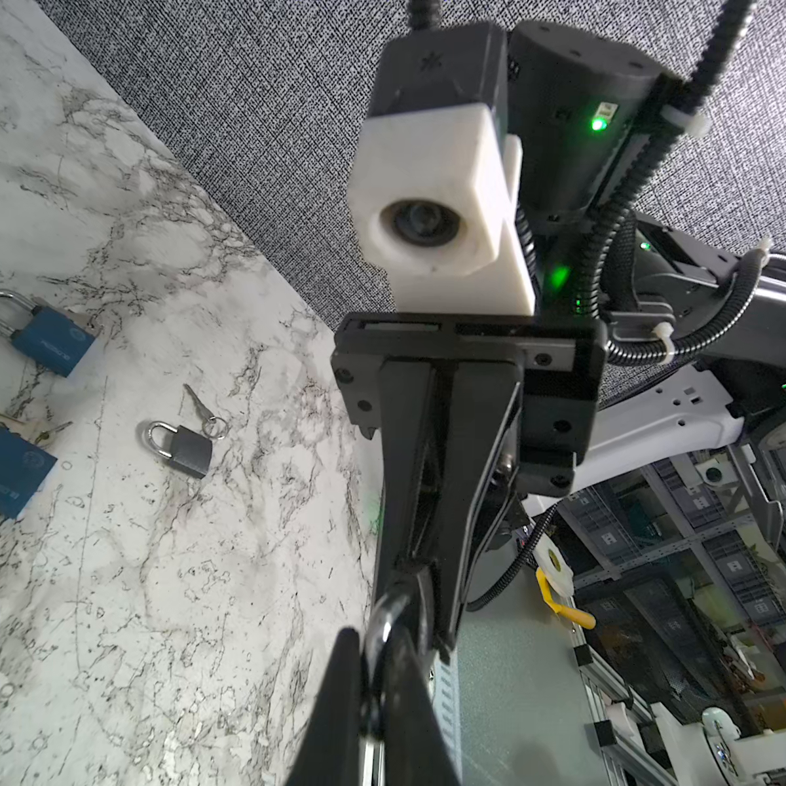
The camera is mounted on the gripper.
Query: Splitting the photo down the middle, which half would be wrong to throw away if the smaller blue padlock near (54, 339) is needed, left or right?
Result: left
Query: Shifting the gripper to the camera's left: is that moving closer to the smaller blue padlock near (54, 339)?
Result: yes
Query: If this photo were rotated a quarter turn clockwise, would the larger blue padlock near (2, 470) end up below or above the dark grey padlock near (189, 454)?
Result: above
Query: If the dark grey padlock near (189, 454) and the larger blue padlock near (2, 470) are sorted by x with reverse=True, which ends up last, the larger blue padlock near (2, 470) or the dark grey padlock near (189, 454)?
Result: the larger blue padlock
Query: If the photo is trimmed a little at a time from the bottom, which of the larger blue padlock near (2, 470) or the smaller blue padlock near (54, 339) gets cut off first?
Result: the larger blue padlock
